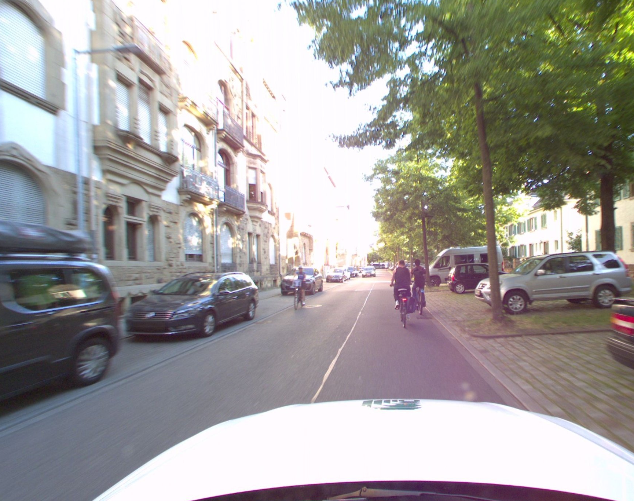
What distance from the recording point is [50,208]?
10285mm

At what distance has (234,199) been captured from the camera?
19730mm

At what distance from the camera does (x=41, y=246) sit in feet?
17.9

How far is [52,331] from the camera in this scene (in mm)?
5160

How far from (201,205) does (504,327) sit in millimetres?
14029

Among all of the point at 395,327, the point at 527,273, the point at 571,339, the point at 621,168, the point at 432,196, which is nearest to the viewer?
the point at 571,339

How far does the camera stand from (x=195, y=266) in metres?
16.5

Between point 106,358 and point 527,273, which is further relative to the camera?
point 527,273

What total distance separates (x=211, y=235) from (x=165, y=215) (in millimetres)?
3475

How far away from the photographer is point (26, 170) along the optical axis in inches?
383

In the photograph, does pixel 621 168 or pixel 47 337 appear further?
pixel 621 168

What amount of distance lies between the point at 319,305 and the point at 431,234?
8253 millimetres

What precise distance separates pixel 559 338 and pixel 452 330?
7.78ft

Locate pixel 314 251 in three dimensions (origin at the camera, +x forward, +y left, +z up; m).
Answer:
(42.25, -0.13, -0.19)

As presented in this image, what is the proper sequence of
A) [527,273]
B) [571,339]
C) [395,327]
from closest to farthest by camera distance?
[571,339]
[395,327]
[527,273]

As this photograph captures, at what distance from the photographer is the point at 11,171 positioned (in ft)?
31.2

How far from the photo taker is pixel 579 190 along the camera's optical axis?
15588 mm

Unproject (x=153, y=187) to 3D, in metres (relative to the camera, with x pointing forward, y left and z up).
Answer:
(13.77, 5.41, 2.13)

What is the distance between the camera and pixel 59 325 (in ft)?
17.3

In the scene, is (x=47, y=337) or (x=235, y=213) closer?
(x=47, y=337)

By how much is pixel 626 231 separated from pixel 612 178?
6.52 m

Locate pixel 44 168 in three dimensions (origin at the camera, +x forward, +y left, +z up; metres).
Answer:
(10.05, 6.29, 1.91)

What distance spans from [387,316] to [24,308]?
26.3 feet
